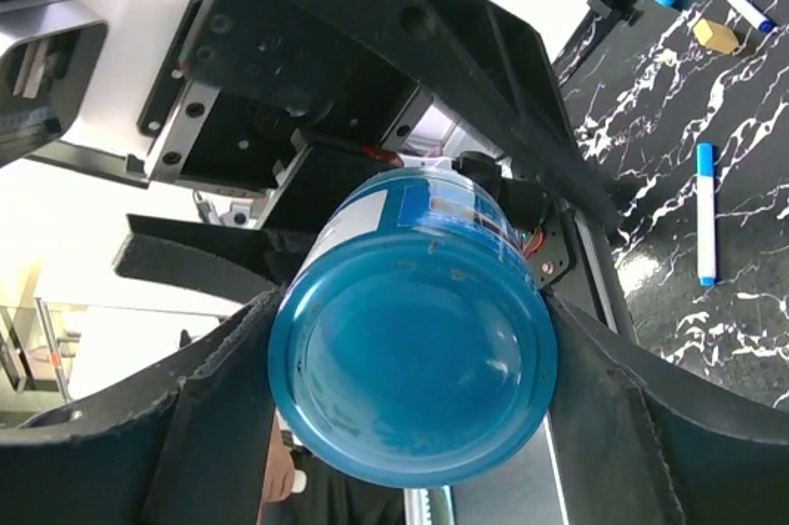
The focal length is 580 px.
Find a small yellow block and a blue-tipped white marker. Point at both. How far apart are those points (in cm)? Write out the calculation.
Small yellow block: at (717, 37), depth ≈ 48.3 cm
Blue-tipped white marker: at (703, 153), depth ≈ 50.1 cm
Difference across the image ≈ 9.5 cm
Depth difference = 50.1 − 48.3 = 1.8 cm
Distance = √(difference across the image² + depth difference²) = √(9.5² + 1.8²) = 9.7 cm
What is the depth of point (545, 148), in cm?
16.1
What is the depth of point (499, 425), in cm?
12.7
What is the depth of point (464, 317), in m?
0.12
